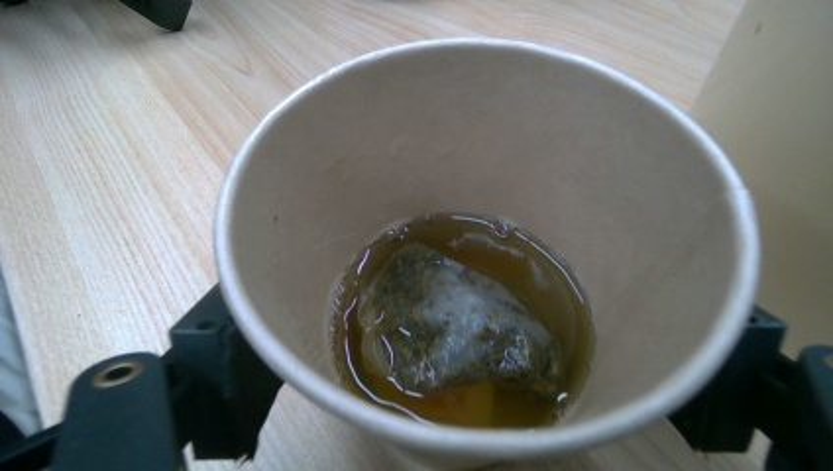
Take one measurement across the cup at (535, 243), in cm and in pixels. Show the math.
True span ≈ 6.1 cm
Opposite edges: (221, 280), (754, 218)
Span in the image = √((754 - 221)² + (280 - 218)²) = 537 px
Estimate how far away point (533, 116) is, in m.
0.074
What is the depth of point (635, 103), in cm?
6.1
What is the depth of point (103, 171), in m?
0.184
